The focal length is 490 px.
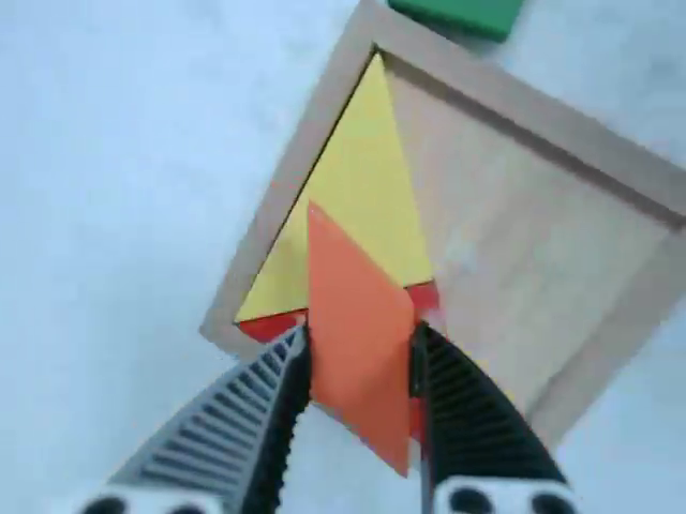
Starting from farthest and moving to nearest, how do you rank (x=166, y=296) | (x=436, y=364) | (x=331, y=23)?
(x=166, y=296)
(x=331, y=23)
(x=436, y=364)

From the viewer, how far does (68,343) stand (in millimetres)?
184

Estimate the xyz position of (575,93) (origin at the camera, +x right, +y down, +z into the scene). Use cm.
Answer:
(6.7, -4.4, 13.6)

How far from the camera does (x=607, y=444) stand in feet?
0.520

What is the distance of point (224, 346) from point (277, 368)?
5.8cm

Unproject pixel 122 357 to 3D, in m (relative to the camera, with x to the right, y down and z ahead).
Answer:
(-0.077, 0.039, 0.181)

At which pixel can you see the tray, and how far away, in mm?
[536, 246], 143 mm

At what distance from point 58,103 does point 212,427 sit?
0.124 metres

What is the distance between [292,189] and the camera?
147 mm

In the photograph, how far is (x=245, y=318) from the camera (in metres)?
0.160

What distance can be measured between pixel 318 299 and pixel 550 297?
0.236 ft

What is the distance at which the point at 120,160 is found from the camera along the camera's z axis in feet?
0.526

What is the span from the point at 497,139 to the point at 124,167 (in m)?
0.117

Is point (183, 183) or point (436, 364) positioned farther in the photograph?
point (183, 183)

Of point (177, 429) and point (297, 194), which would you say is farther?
point (297, 194)

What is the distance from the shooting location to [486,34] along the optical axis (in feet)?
0.436

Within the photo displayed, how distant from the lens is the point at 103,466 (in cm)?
19.7

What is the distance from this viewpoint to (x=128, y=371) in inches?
7.18

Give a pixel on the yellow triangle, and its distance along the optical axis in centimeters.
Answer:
[364, 172], 14.2 centimeters
